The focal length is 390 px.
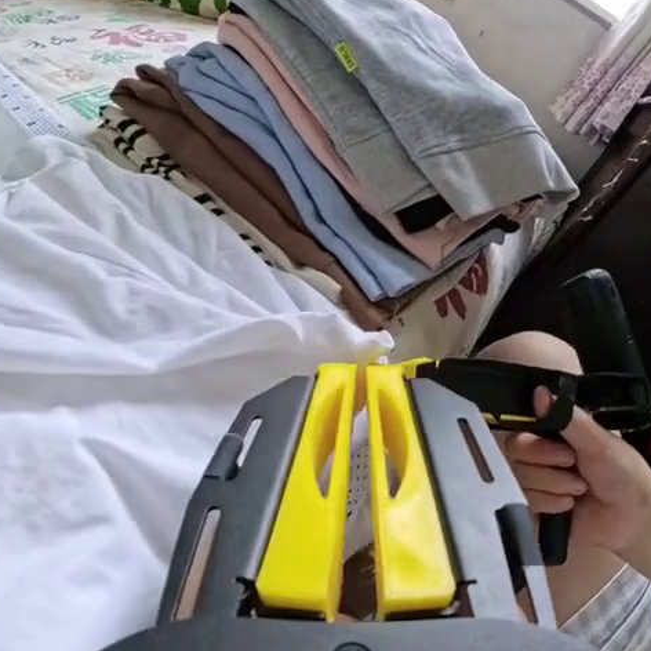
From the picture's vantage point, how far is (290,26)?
1.138ft

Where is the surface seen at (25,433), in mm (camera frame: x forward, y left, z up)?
(157, 152, -50)

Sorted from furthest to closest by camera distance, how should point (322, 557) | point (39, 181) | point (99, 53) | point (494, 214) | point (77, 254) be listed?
point (99, 53)
point (494, 214)
point (39, 181)
point (77, 254)
point (322, 557)

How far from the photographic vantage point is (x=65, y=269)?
229 mm

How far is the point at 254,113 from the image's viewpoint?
369mm

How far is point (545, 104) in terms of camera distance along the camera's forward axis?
1207 millimetres

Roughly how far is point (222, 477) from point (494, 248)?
52.7 cm

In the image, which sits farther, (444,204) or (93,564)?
(444,204)

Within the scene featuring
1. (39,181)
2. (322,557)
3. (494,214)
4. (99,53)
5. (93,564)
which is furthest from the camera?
(99,53)

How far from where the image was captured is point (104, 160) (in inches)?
13.67

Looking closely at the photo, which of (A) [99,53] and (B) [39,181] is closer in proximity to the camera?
(B) [39,181]

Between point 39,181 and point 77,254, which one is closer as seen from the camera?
point 77,254

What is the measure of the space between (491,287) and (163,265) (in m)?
0.415

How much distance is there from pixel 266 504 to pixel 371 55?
0.378m

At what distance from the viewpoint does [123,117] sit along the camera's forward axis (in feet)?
1.238

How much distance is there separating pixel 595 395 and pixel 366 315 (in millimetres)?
178

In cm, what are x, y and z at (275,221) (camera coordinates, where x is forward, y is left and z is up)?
(33.8, 4.5, 9.2)

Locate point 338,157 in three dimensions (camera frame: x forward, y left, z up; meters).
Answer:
(0.347, -0.010, 0.157)

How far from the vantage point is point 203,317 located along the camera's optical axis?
0.245 meters

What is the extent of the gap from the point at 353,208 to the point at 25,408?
30.0 centimetres

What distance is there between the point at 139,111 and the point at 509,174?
0.403 meters

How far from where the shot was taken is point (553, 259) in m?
0.872

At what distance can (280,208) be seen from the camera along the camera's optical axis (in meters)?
0.348
